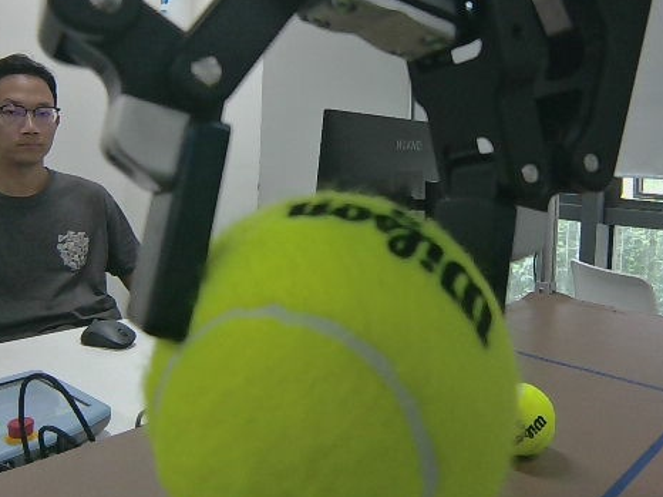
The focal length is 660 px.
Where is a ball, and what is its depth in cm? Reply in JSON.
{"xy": [340, 382], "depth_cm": 9.7}
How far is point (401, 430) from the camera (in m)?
0.102
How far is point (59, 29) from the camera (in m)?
0.105
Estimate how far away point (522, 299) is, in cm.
128.5
